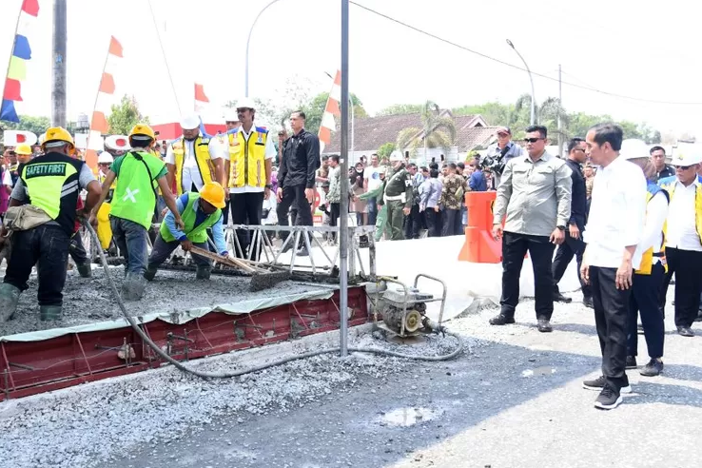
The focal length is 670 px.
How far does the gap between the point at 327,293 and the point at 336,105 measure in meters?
8.29

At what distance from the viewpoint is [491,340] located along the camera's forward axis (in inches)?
253

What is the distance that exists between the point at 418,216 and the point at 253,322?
999cm

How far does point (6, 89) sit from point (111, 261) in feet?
9.52

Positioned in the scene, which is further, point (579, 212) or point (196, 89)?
point (196, 89)

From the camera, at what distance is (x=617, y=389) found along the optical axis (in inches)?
178

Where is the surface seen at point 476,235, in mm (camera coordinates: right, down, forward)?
(1696, 19, 9130)

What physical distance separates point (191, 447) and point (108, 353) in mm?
1093

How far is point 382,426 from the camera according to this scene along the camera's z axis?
4111 mm

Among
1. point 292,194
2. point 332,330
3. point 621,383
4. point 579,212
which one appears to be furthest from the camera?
point 292,194

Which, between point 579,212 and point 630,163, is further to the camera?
point 579,212

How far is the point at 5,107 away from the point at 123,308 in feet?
20.4

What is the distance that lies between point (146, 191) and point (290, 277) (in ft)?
5.43

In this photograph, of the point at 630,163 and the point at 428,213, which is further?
the point at 428,213

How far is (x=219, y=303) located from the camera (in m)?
5.63

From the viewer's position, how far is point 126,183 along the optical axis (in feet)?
20.0

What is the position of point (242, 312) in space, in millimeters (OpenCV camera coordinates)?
(-835, 601, 5164)

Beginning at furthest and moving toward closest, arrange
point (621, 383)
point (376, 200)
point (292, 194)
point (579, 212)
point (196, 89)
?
point (376, 200) → point (196, 89) → point (292, 194) → point (579, 212) → point (621, 383)

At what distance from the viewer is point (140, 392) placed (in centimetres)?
445

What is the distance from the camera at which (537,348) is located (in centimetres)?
611

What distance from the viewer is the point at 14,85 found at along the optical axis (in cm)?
913

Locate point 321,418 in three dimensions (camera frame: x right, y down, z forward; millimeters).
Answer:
(-184, 1166, 4264)

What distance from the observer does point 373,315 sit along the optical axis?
20.7 feet
